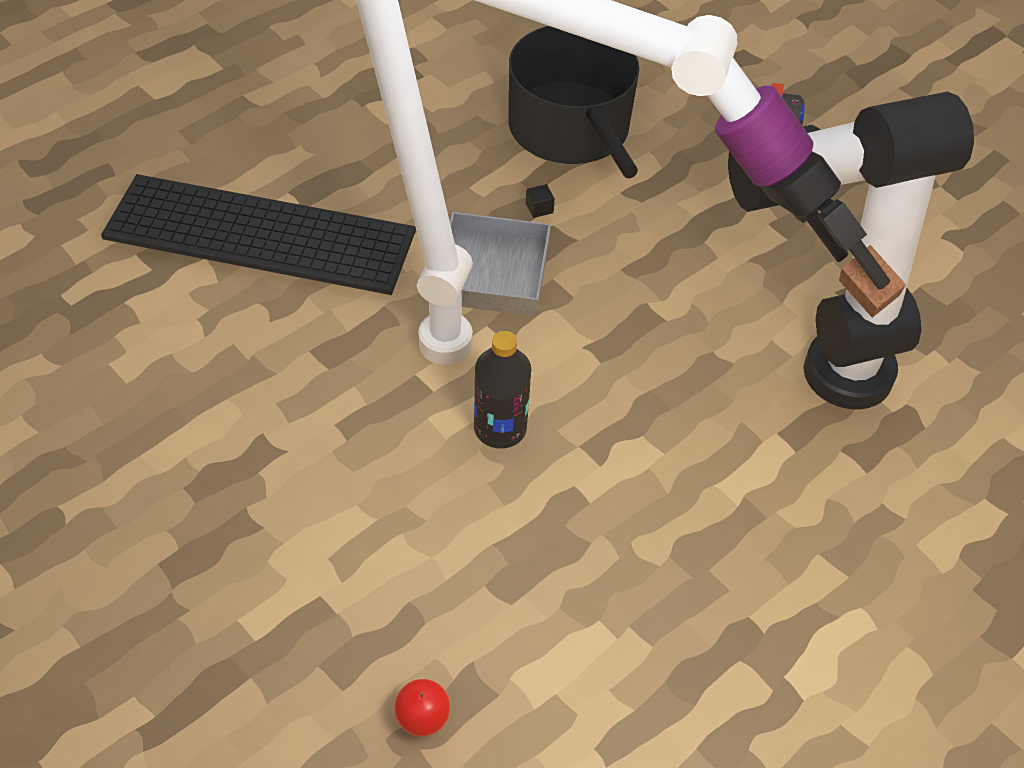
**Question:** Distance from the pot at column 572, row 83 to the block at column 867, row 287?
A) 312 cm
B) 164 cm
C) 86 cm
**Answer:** C

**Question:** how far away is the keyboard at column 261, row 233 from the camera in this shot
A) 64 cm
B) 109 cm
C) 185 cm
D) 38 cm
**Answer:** C

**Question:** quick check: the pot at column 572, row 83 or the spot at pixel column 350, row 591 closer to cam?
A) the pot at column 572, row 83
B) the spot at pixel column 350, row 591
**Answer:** B

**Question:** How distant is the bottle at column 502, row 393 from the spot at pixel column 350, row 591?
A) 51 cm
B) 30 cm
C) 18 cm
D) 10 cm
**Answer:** B

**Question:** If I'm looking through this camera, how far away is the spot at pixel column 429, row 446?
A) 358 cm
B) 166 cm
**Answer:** B

